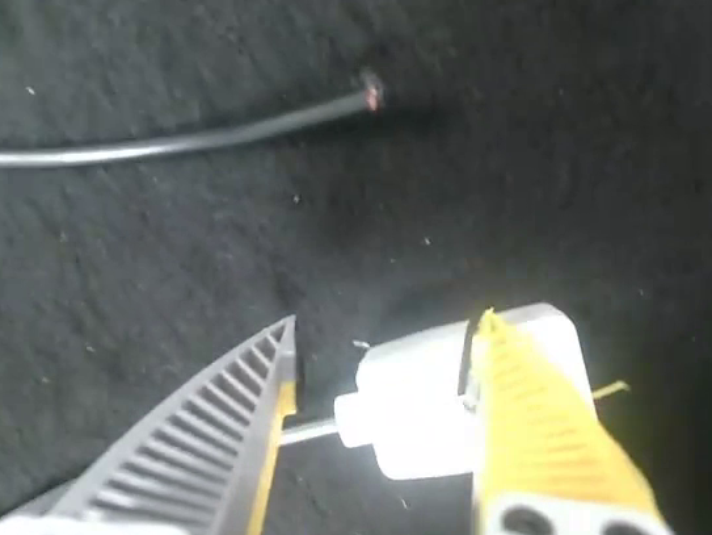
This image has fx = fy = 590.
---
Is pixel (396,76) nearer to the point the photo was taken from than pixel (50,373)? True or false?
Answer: True
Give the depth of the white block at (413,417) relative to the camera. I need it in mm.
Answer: 133 millimeters
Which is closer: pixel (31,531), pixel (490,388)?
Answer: Pixel (31,531)
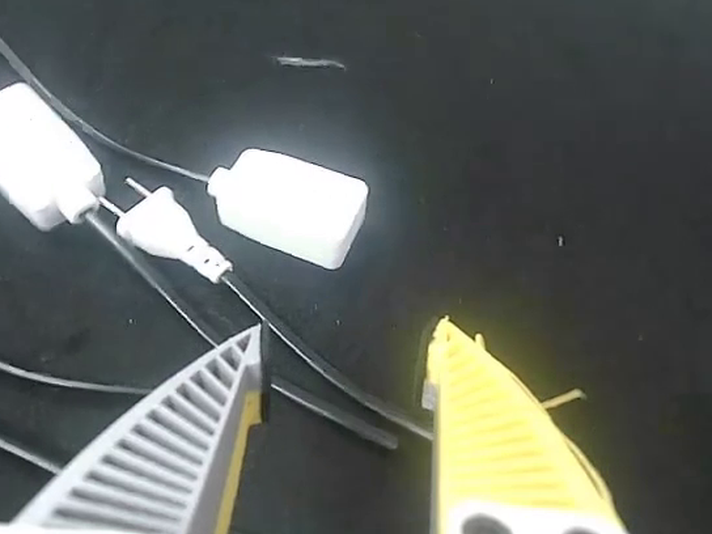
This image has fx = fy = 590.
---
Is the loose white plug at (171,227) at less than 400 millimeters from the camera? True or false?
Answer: True
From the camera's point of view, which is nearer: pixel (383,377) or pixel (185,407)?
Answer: Pixel (185,407)
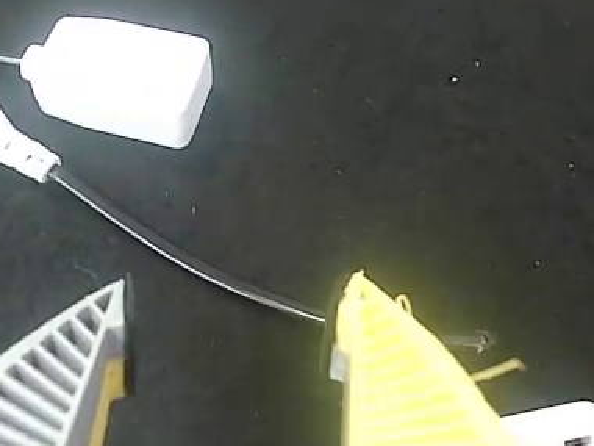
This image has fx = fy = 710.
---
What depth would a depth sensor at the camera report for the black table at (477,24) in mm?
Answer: 251 millimeters
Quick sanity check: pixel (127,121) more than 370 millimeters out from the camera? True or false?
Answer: False
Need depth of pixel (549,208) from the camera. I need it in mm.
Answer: 221 millimeters
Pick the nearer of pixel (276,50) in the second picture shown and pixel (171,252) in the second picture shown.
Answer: Pixel (171,252) in the second picture shown
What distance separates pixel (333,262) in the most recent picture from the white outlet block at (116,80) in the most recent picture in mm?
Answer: 80 millimeters
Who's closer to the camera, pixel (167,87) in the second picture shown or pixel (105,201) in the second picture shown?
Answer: Pixel (105,201) in the second picture shown
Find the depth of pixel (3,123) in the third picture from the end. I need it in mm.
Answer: 147 millimeters
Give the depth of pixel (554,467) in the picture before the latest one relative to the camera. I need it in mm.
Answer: 83 millimeters
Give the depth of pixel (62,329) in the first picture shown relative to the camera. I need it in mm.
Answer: 157 millimeters
